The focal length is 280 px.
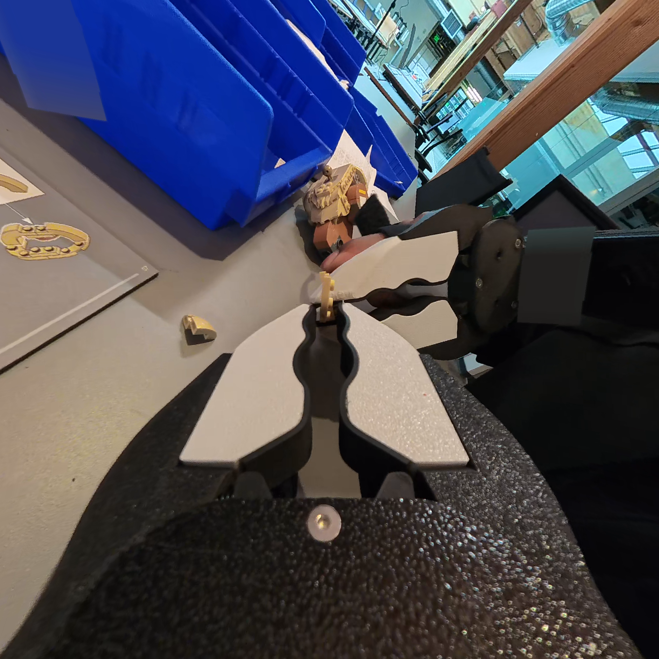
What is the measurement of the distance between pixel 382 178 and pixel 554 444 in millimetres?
668

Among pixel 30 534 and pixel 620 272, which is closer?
pixel 30 534

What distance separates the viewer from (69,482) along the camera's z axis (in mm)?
109

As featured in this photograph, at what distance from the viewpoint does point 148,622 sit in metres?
0.038

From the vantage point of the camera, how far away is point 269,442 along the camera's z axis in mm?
66

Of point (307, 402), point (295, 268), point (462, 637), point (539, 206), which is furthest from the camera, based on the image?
point (539, 206)

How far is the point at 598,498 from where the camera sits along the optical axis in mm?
188

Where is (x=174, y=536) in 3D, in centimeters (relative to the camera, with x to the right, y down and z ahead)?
(-2.6, 3.5, 4.7)

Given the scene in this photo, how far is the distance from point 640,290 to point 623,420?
0.135 m

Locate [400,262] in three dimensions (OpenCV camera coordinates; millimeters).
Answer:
(37, -35, 148)

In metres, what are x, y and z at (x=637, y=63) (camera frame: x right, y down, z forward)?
(3.272, -2.831, 3.027)

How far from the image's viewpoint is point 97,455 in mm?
117

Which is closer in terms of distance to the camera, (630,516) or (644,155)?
(630,516)

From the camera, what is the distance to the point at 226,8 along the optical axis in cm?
27.9

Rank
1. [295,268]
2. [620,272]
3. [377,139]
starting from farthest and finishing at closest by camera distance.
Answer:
[377,139], [295,268], [620,272]

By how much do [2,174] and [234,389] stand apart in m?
0.183

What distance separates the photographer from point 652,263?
4.80 inches

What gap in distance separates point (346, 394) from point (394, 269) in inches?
3.48

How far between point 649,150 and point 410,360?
5831mm

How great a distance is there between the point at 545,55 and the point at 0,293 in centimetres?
684.6

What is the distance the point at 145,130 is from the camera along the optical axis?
18.0 centimetres

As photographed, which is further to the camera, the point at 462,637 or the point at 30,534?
the point at 30,534

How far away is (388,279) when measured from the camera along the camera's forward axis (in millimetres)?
146
